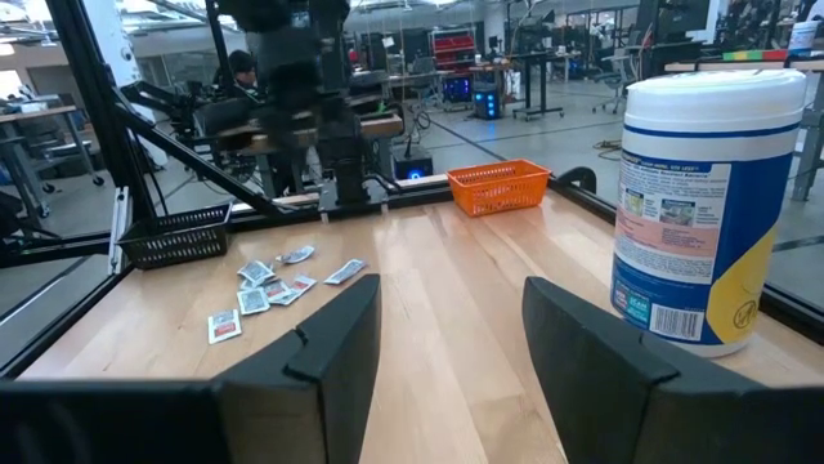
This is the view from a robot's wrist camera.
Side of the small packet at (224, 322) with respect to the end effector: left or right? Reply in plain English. The small packet at (224, 322)? left.
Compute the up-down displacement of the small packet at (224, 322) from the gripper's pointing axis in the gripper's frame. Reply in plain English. Roughly 19.6 cm down.
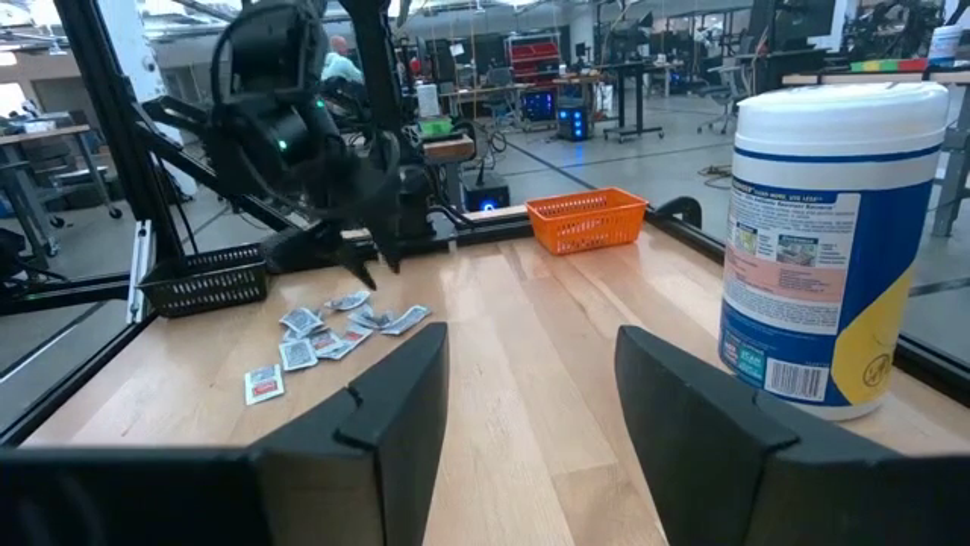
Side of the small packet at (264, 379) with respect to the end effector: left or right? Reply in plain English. The small packet at (264, 379)? left.
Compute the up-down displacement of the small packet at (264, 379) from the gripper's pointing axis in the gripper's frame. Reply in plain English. Roughly 19.6 cm down.
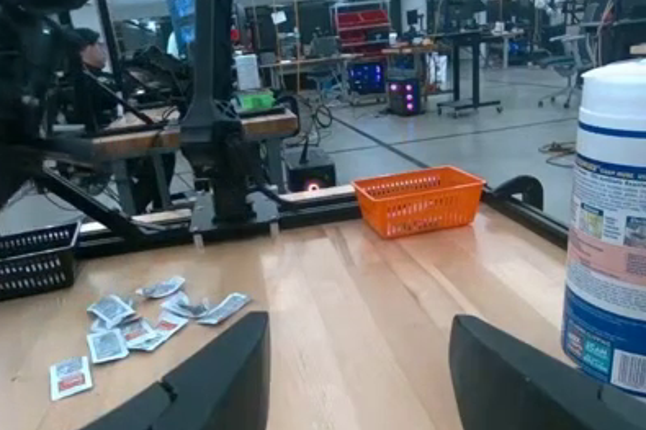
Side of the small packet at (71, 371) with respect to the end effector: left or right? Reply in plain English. The small packet at (71, 371)? left.
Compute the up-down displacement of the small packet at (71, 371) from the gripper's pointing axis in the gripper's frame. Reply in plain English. Roughly 19.6 cm down.
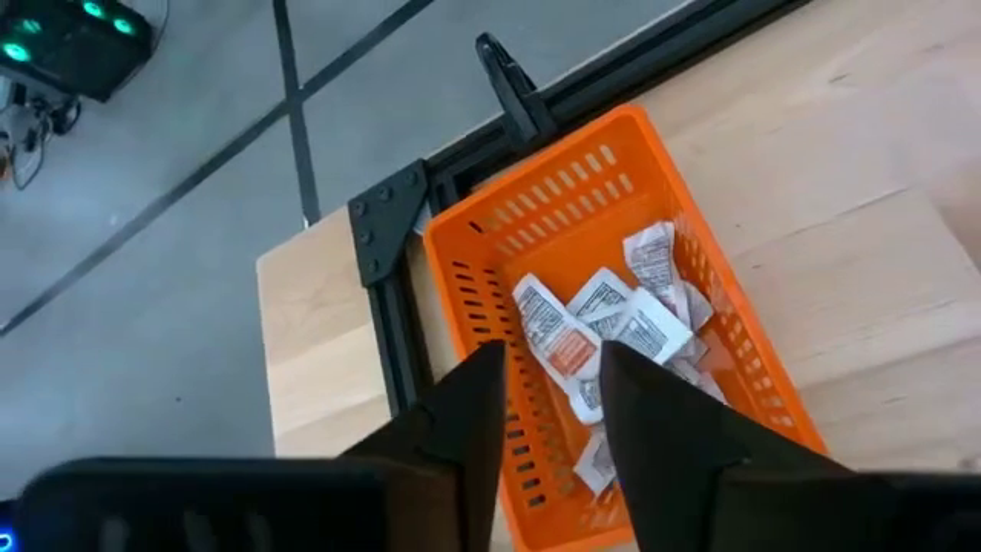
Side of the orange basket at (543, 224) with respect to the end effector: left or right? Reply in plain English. The orange basket? right.
